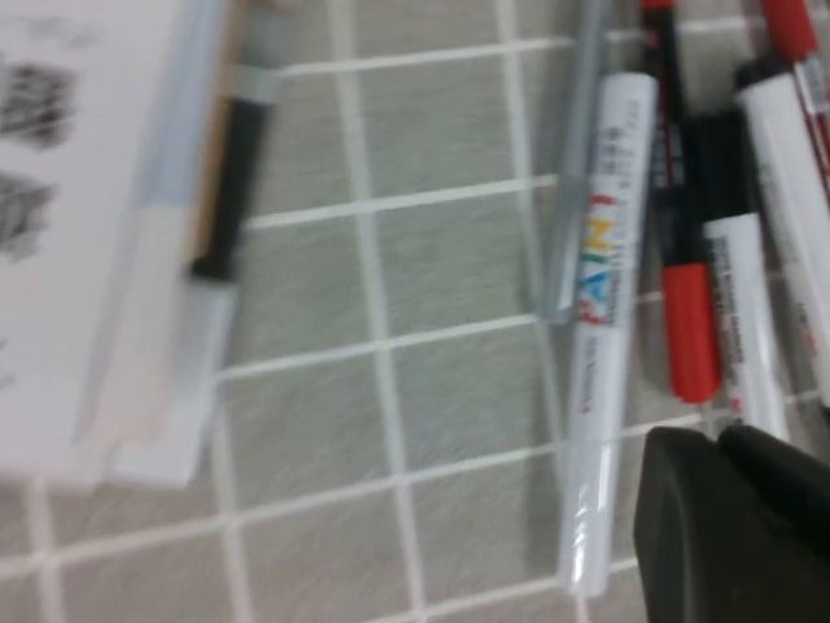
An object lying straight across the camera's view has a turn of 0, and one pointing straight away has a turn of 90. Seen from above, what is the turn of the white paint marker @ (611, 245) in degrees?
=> ~84 deg
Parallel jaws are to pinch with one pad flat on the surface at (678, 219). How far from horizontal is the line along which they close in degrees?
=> ~78 deg
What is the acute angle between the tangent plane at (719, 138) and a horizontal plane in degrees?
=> ~7 deg
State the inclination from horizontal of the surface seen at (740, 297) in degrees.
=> ~29 deg
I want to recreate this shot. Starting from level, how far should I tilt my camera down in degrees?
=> ~80 deg
